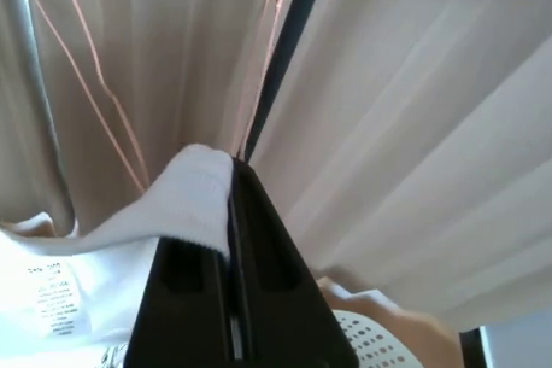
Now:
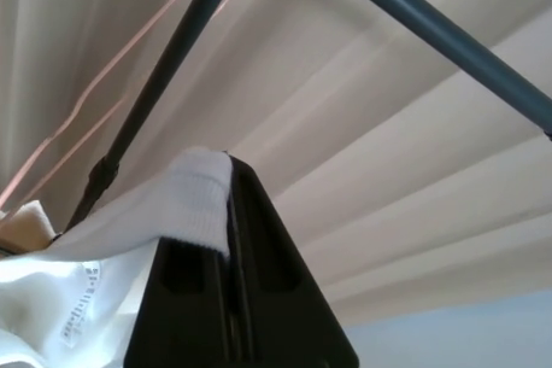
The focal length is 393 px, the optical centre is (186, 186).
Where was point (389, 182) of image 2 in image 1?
[534, 137]
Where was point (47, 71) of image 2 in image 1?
[158, 116]
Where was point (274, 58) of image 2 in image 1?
[366, 45]
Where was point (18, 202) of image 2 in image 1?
hidden
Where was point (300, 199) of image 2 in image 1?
[430, 179]
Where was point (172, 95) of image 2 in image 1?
[273, 108]
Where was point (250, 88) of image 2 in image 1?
[348, 80]
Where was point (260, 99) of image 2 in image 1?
[362, 88]
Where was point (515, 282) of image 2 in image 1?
out of view
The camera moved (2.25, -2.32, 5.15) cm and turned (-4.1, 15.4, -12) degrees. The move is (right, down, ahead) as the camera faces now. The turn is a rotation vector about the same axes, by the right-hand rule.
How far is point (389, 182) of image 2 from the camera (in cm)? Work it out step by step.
Same point in image 1: (534, 137)
Lens distortion: small
With the camera's turn undone = (534, 137) rotated by (4.1, -15.4, 12) degrees = (385, 171)
Parallax in y = 171 - 182 = -11 px
Pixels from centre = 171 - 186 = -15 px
Depth = (focal length * move down - pixels from centre * move ahead) / parallax = (393 * (-2.32) - (-15) * 5.15) / (-11) = (-911.76 - (-77.25)) / (-11) = -834.51 / (-11) = 75.9 cm
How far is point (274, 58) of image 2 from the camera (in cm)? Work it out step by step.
Same point in image 1: (366, 45)
Lens distortion: small
With the camera's turn undone = (366, 45) rotated by (4.1, -15.4, 12) degrees = (279, 54)
Parallax in x = 279 - 274 = 5 px, too small to triangulate
Depth by eye: about 59.2 cm
